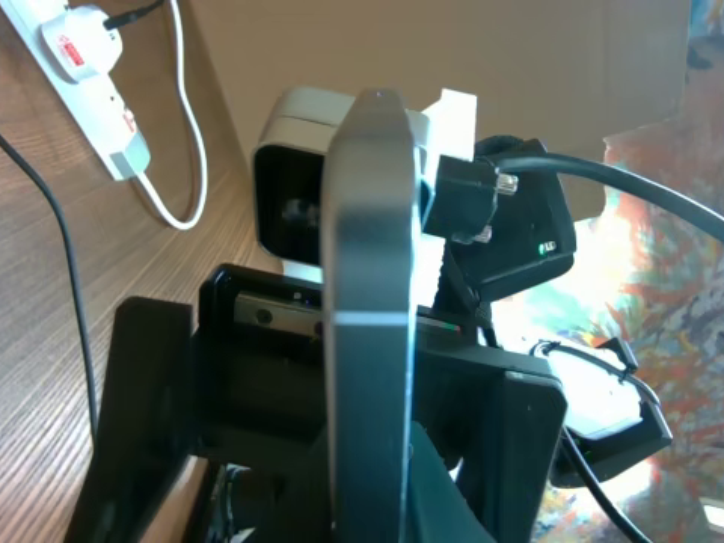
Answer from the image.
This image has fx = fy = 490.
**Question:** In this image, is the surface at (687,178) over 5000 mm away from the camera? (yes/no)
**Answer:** No

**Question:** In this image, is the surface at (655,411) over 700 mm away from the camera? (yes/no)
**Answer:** No

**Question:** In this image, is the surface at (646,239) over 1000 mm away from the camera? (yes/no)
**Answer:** Yes

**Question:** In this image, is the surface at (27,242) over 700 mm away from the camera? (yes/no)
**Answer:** No

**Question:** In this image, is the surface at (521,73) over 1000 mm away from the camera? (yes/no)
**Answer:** No

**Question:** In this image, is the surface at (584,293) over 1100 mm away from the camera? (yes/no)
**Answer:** Yes

